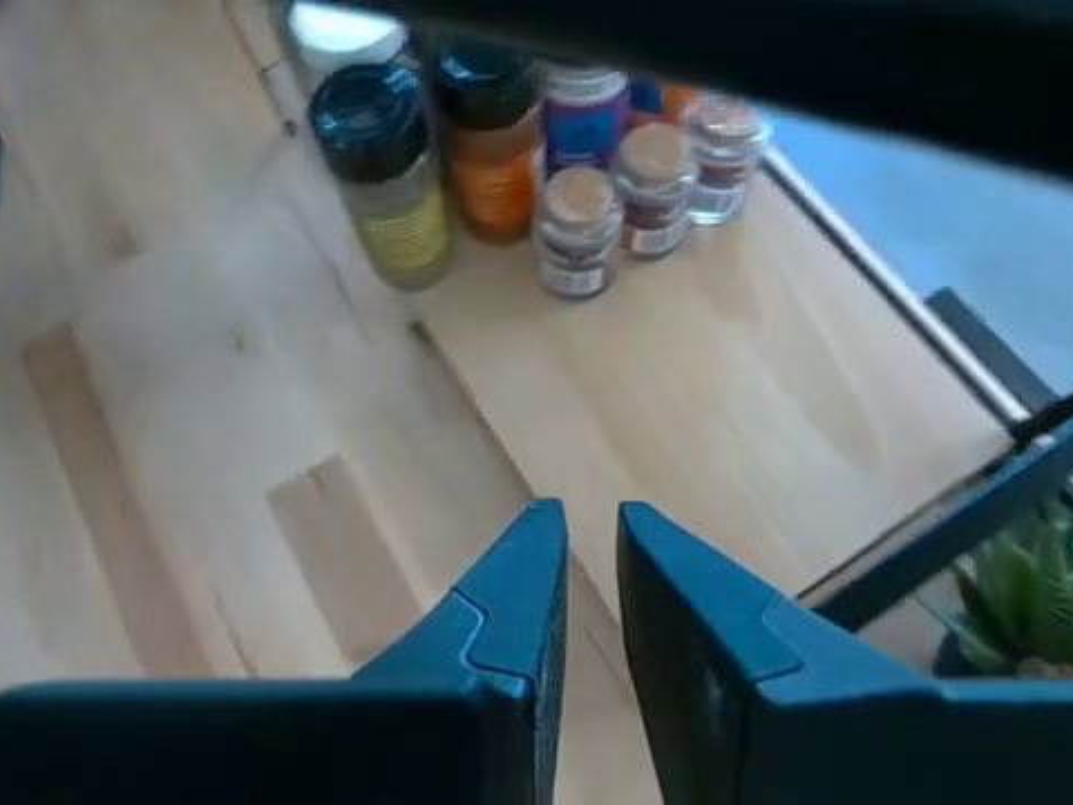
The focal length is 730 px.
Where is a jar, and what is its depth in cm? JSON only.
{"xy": [365, 108], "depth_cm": 27.8}
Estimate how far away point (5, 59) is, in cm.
50.4
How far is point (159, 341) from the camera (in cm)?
41.4
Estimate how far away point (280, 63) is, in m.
0.490
